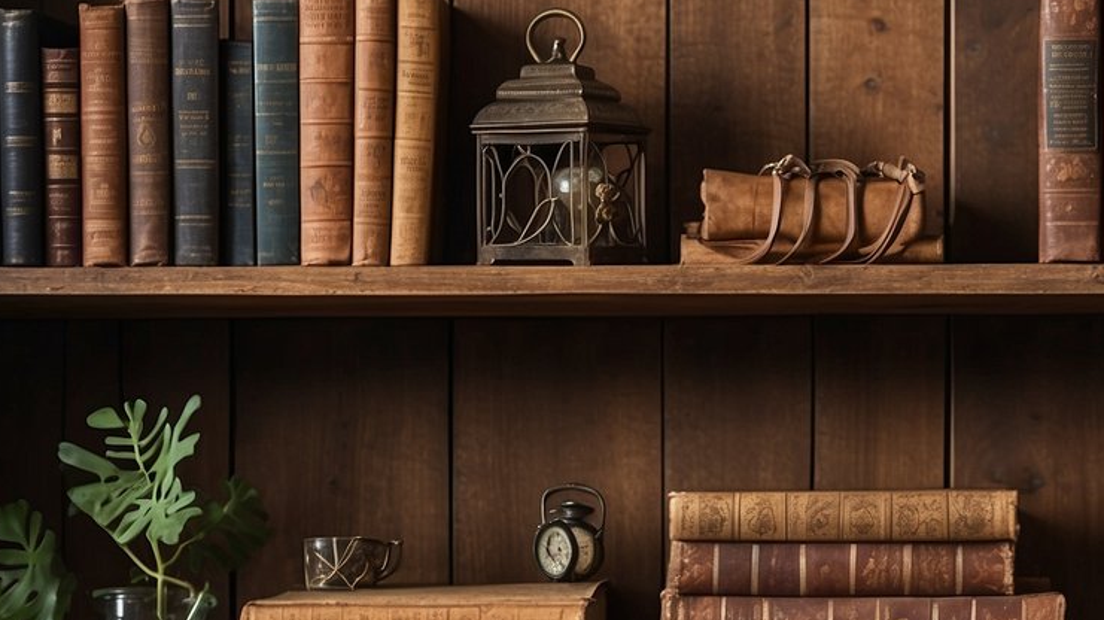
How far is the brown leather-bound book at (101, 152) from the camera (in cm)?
168.9
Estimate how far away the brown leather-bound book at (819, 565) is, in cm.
165.6
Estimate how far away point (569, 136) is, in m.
1.711
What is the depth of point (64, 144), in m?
1.698
